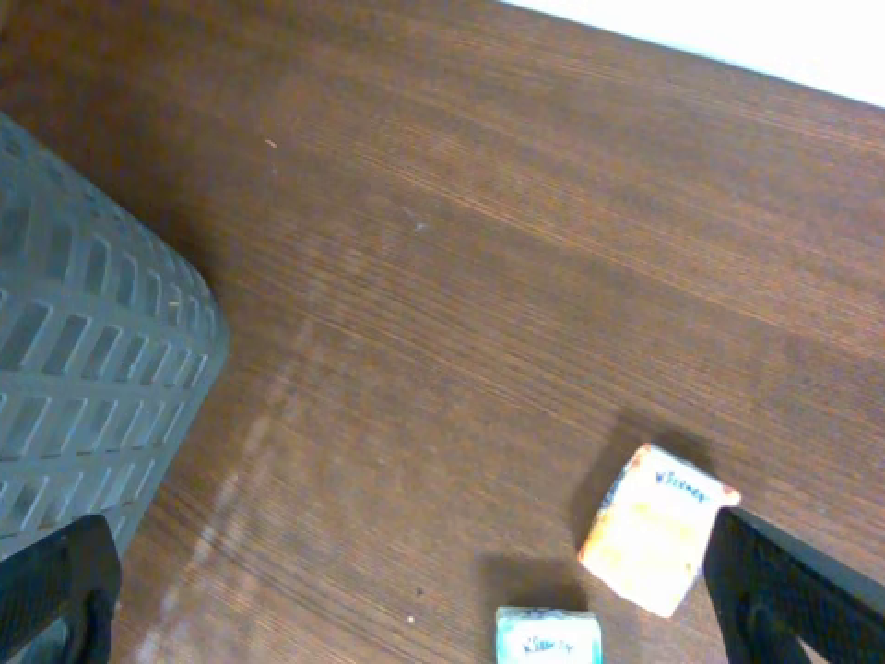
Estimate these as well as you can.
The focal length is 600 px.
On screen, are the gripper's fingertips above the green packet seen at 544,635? yes
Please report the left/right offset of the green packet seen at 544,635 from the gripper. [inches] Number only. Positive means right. +2.7
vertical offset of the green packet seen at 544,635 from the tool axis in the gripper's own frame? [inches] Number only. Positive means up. -8.2
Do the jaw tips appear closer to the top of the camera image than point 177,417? no
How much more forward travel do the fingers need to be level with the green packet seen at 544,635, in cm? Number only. 14.1
